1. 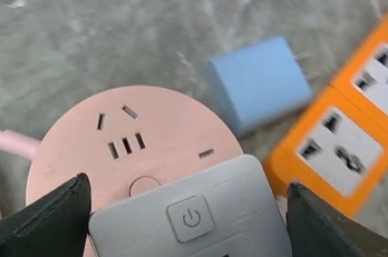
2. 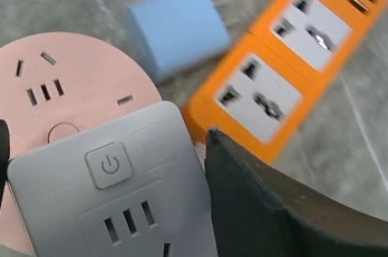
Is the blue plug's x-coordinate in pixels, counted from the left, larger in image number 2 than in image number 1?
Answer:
no
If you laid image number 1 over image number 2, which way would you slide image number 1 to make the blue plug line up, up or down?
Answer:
up
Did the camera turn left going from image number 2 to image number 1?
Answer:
yes
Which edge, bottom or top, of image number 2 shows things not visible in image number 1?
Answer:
bottom
